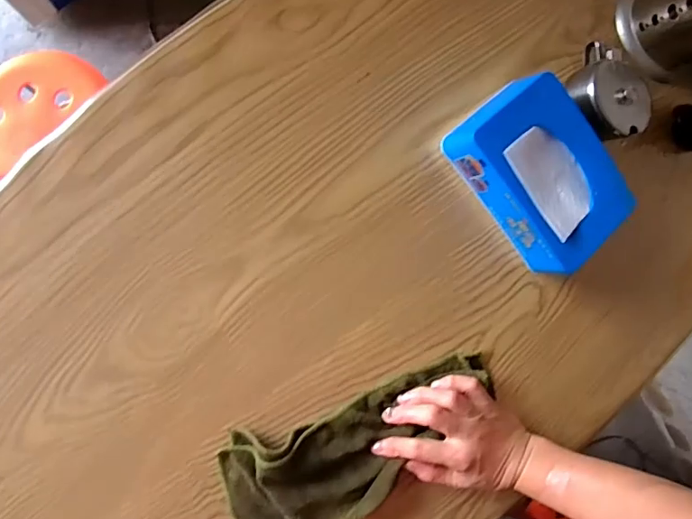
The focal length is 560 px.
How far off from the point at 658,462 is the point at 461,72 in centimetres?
141.3

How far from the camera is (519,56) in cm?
52.1

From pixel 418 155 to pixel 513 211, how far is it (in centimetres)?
10.3

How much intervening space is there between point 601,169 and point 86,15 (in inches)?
43.35

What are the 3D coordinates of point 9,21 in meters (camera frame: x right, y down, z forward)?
(-0.761, -0.575, 1.028)

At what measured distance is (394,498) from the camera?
51.3cm

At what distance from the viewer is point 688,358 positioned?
3.269 feet

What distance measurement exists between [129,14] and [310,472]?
1040 millimetres

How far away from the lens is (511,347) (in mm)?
531

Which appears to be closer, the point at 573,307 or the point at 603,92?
the point at 603,92

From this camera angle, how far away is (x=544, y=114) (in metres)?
0.451

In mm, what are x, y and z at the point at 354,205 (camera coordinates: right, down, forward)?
(8, -49, 499)

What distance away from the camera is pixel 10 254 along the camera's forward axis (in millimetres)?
445

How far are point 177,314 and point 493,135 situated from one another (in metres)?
0.312

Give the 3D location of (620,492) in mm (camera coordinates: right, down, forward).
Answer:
(244, 197, 414)

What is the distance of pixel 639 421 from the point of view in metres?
1.490

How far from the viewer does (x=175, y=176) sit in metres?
0.465

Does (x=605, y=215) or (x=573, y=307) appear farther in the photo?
(x=573, y=307)

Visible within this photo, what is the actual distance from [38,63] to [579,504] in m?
0.887

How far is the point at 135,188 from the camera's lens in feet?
1.503

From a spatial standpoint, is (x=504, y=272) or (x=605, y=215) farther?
(x=504, y=272)
